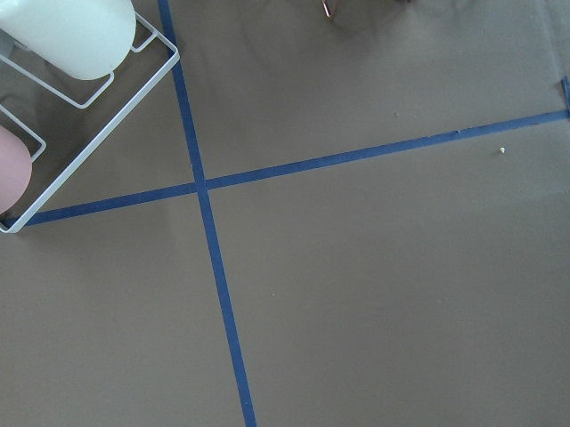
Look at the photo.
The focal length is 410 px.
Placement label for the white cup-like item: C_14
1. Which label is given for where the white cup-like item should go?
It should go to the spot labelled C_14.
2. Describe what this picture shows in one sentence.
A grey surface is marked with crossing blue lines, with a white wire rack holding a white and a pink rounded item at the upper left.
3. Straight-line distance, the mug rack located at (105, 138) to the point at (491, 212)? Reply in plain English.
Looks like 38.8cm.
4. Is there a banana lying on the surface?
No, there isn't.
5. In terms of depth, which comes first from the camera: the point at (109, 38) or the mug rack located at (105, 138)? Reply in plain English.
The point at (109, 38) is closest.
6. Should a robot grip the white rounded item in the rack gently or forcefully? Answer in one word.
Gently
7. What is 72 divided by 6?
72 divided by 6 is 12.
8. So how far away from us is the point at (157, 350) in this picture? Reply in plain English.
Its depth is about 37.8cm.
